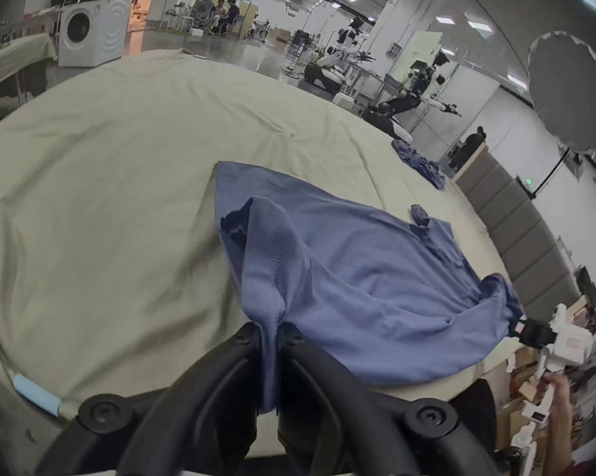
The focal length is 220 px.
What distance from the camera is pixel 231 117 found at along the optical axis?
42.2cm

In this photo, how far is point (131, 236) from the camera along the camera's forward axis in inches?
7.16

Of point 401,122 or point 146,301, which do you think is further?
point 401,122

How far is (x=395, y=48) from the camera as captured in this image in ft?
13.164

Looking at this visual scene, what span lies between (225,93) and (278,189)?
1.375 ft

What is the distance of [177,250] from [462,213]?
1.189 metres

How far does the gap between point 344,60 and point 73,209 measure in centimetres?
442.2

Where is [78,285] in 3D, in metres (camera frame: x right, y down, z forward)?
(-0.189, 0.045, 0.128)

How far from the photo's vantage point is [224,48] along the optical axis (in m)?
3.254

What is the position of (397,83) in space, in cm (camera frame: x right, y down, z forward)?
(174.4, -252.4, 293.1)

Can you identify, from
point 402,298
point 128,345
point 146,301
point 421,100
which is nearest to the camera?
point 128,345

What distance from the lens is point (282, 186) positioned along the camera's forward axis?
0.303 metres

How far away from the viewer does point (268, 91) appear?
2.145 ft

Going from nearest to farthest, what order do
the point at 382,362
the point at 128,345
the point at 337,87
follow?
the point at 128,345 → the point at 382,362 → the point at 337,87

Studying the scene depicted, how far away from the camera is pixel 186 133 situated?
32.1 centimetres

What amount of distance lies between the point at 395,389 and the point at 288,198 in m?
0.273

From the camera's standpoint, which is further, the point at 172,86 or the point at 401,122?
the point at 401,122

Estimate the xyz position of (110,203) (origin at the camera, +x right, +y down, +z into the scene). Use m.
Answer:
(-0.205, -0.037, 0.186)

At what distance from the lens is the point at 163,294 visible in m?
0.170

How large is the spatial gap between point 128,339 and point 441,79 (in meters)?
3.105

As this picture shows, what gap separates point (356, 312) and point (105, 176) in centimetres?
33.4

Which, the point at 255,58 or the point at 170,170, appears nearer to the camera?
the point at 170,170

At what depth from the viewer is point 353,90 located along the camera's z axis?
11.337ft
